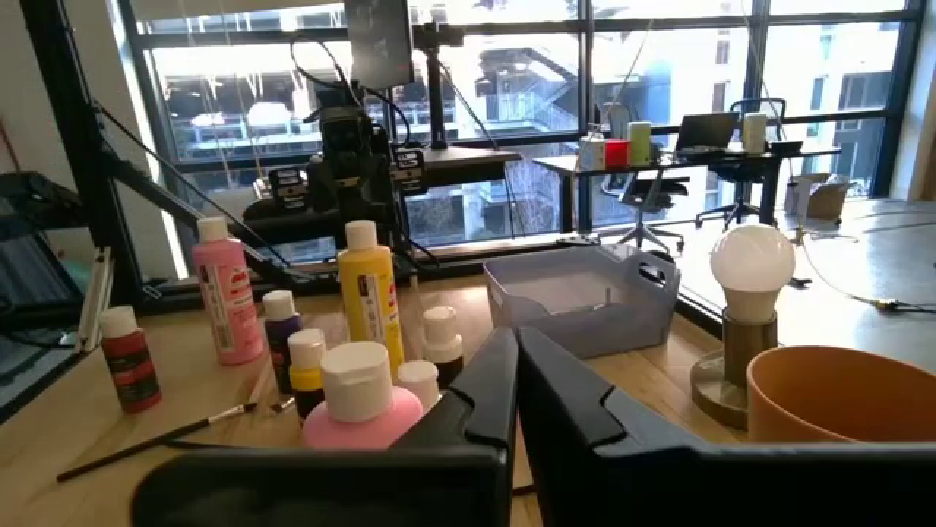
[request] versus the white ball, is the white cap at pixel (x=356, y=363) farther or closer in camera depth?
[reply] Closer
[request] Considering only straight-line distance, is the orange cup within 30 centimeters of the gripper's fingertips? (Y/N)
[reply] Y
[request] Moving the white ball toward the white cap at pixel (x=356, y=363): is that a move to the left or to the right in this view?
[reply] Left
